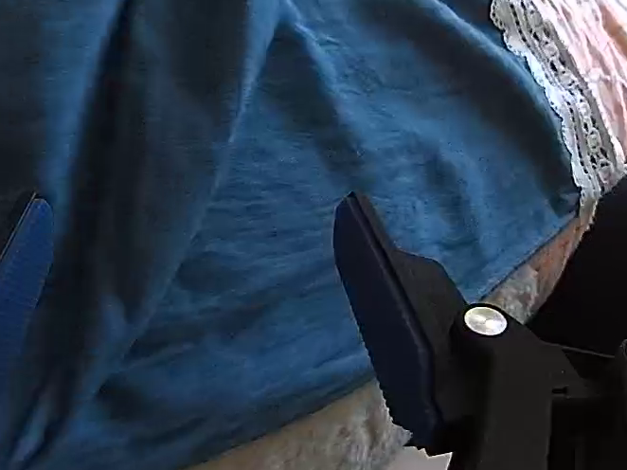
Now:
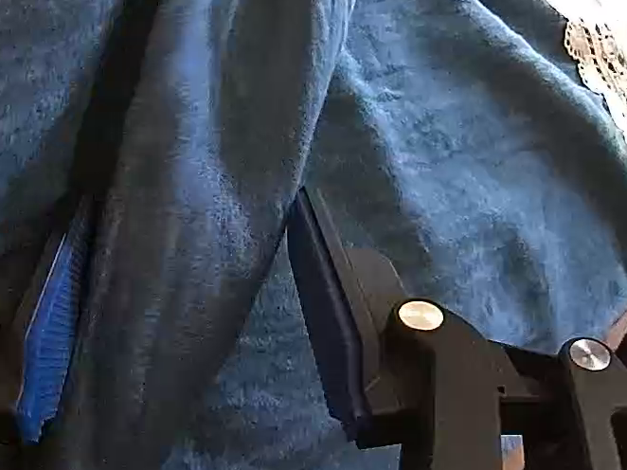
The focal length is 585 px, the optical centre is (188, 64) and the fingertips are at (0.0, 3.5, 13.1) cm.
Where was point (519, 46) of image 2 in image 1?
[442, 13]
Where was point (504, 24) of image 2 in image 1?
out of view
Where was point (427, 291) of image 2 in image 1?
[362, 187]
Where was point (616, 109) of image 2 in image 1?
[537, 69]
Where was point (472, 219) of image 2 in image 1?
[397, 136]
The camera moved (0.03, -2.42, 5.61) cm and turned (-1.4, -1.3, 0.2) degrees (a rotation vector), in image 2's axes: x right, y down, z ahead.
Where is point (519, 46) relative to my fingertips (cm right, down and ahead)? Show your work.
In image 1: (442, 13)
Lens distortion: too large to triangulate
Depth ≈ 19.7 cm
Right of the camera ≈ 12.6 cm
Down from the camera ≈ -0.7 cm
Offset = (right, down, depth) - fingertips = (12.6, -0.7, 19.7) - (0.0, 3.5, 13.1) = (12.6, -4.2, 6.6) cm
Is that point where the fingertips would close? no
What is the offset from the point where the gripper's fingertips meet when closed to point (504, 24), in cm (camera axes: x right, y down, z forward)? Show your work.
In image 1: out of view, so can't triangulate
Depth ≈ 20.4 cm
Right of the camera ≈ 12.3 cm
Down from the camera ≈ -1.6 cm
Offset = (right, down, depth) - fingertips = (12.3, -1.6, 20.4) - (0.0, 3.5, 13.1) = (12.3, -5.1, 7.3) cm
Is that point where the fingertips would close? no
